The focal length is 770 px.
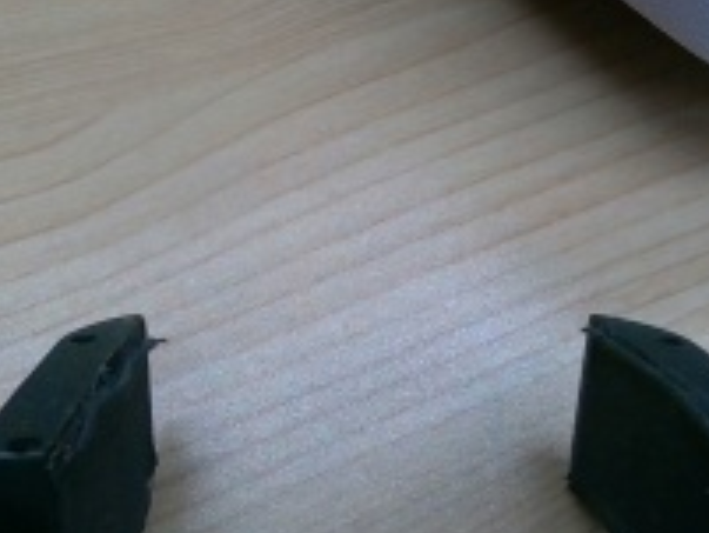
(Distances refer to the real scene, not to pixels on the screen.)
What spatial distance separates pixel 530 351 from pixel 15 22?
12.0 centimetres

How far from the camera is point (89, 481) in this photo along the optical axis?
0.225 ft

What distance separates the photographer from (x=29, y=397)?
71 millimetres

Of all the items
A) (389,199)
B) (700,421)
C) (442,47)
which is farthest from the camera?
(442,47)

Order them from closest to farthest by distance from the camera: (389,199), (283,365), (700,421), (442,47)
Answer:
(700,421), (283,365), (389,199), (442,47)

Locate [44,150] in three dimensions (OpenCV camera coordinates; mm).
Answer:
(-56, -21, 135)

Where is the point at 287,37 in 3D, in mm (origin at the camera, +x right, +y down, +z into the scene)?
(-14, -46, 157)

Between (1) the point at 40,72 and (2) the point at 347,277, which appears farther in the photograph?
(1) the point at 40,72

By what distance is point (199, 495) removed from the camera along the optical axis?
0.336 ft

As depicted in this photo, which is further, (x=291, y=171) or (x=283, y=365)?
(x=291, y=171)

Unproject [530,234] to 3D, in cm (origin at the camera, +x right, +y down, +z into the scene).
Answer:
(3.0, -0.5, 13.4)

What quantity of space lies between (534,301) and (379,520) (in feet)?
0.147

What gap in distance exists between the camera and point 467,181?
5.47 inches

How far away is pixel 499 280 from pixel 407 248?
0.052 feet

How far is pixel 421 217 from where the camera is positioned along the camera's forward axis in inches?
5.26

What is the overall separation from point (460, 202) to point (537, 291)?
2.1 cm

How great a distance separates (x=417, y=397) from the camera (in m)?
0.114

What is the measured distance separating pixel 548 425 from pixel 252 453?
44 millimetres

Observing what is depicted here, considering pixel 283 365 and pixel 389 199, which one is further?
pixel 389 199

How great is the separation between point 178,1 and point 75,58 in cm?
2.6

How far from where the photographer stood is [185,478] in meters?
0.104

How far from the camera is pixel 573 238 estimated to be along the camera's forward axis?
134mm

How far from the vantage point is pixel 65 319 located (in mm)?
116
